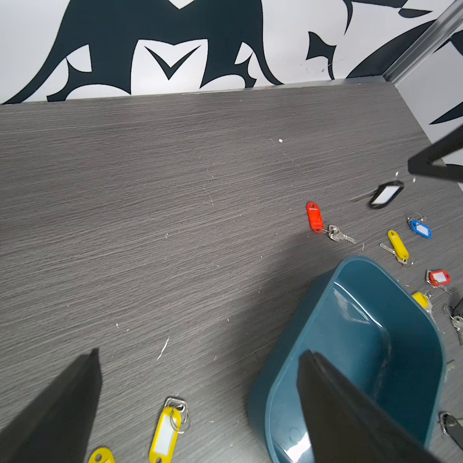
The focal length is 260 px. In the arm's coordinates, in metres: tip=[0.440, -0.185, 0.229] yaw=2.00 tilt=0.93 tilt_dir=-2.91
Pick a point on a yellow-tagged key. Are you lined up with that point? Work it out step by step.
Yellow-tagged key: at (171, 421)
Spot straight below the gripper: (143, 359)
Gap right in the image ≈ 0.032 m
Gap up in the image ≈ -0.053 m
Image right, in the arm's axes = (cos(yaw), sin(yaw)) = (cos(2.00), sin(2.00)) = (-0.416, 0.909)
Image up, in the arm's axes = (-sin(yaw), cos(yaw)) = (-0.909, -0.416)
Move = gap right * image right + gap up * image up = 0.032 * (-0.416, 0.909) + (-0.053) * (-0.909, -0.416) = (0.035, 0.051) m
New position = tip + move = (0.440, -0.185) + (0.035, 0.051) = (0.475, -0.134) m
Distance to move = sqrt(0.035^2 + 0.051^2) = 0.062 m
Lined up (within 0.02 m)? 0.062 >= 0.02, so no
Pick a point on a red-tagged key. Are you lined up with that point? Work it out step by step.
Red-tagged key: at (312, 209)
Spot straight below the gripper: (143, 359)
Gap right in the image ≈ 0.258 m
Gap up in the image ≈ 0.204 m
Image right, in the arm's axes = (cos(yaw), sin(yaw)) = (cos(2.00), sin(2.00)) = (-0.416, 0.909)
Image up, in the arm's axes = (-sin(yaw), cos(yaw)) = (-0.909, -0.416)
Move = gap right * image right + gap up * image up = 0.258 * (-0.416, 0.909) + 0.204 * (-0.909, -0.416) = (-0.293, 0.150) m
New position = tip + move = (0.440, -0.185) + (-0.293, 0.150) = (0.147, -0.035) m
Distance to move = sqrt((-0.293)^2 + 0.150^2) = 0.329 m
Lined up (within 0.02 m)? 0.329 >= 0.02, so no
